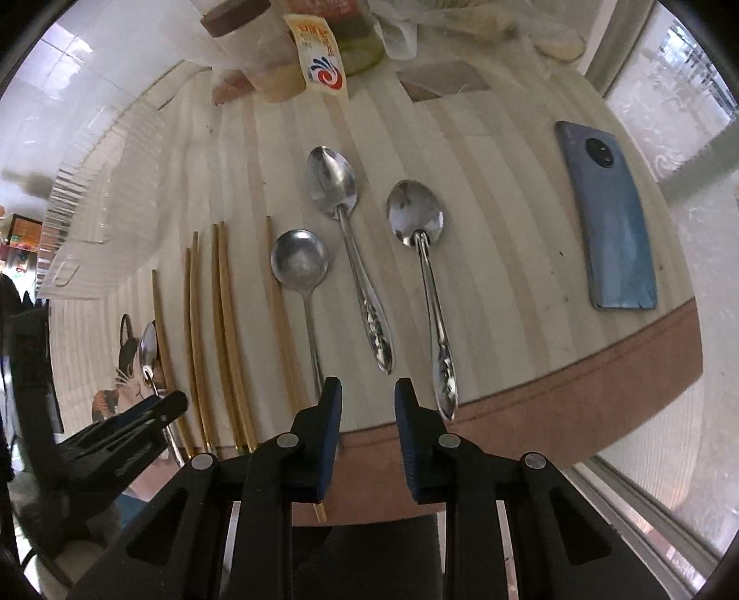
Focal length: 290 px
Prompt: How much is the distance from the spot at (419, 95) to the spot at (372, 221) in cm?
Response: I'd say 12.7 cm.

Prompt: What is the distance between the camera and the striped cloth near (578, 397) in cm?
Response: 15.3 cm, roughly.

Prompt: Depth to the spot at (550, 351), please. Measure in cm.
Response: I'd estimate 16.0 cm.

Prompt: Which is further into the scene, the spot at (226, 499) or the round spoon near (299, 266)?
Response: It's the round spoon near (299, 266).

Prompt: Which is further into the scene, the spot at (323, 95) or the spot at (577, 174)?
Response: the spot at (323, 95)

Prompt: What's the range from the camera to the spot at (372, 221) in cm?
Response: Looks like 18.6 cm.

Prompt: Quick one: depth of the patterned spoon near (333, 185) in cm?
Response: Close to 18.0 cm.

